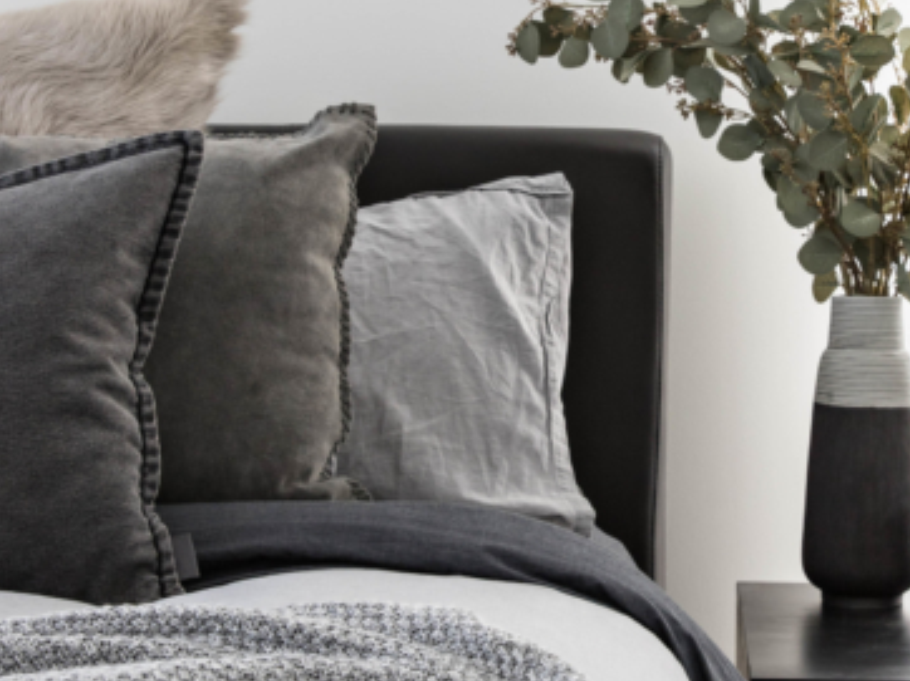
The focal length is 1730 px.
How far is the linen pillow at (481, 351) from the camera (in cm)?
181.4
